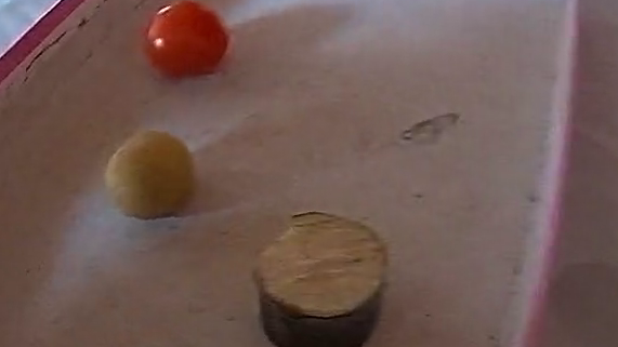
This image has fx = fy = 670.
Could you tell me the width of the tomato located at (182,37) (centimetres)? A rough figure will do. 3 centimetres
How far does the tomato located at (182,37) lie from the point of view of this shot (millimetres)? 235 millimetres
